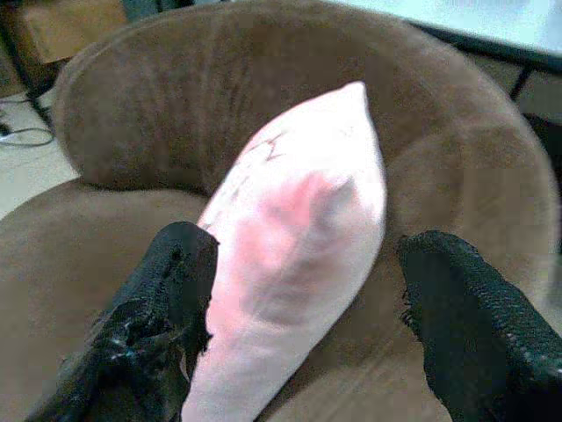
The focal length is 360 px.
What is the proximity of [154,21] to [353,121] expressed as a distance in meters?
0.518

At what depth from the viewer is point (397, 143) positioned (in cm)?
39.2

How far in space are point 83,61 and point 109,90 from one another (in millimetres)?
69

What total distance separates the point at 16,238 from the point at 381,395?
63.4 cm

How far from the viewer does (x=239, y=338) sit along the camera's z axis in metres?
0.246

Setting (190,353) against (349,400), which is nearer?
(190,353)

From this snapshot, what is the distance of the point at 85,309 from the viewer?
503mm

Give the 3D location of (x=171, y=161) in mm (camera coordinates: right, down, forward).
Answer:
(-217, -91, 708)

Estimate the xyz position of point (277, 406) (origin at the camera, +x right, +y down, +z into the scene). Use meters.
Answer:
(-0.003, 0.153, 0.276)

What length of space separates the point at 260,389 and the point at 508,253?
0.219 m

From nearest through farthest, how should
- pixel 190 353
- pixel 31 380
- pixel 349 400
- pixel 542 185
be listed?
pixel 190 353, pixel 349 400, pixel 542 185, pixel 31 380

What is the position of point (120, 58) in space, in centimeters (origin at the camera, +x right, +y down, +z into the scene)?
(-28.7, -26.6, 63.8)

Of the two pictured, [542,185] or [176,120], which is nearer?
[542,185]

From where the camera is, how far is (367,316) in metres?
0.277

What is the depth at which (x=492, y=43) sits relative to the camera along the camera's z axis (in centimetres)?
50.2

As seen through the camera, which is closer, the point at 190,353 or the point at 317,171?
the point at 190,353

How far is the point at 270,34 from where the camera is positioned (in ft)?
1.850

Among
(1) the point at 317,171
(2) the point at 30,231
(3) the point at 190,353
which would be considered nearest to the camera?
(3) the point at 190,353

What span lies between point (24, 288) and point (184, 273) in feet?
1.903

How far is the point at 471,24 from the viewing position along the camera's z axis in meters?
0.547

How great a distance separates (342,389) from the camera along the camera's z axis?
256 mm

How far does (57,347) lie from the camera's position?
0.462m

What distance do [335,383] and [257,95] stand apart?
44.1 centimetres
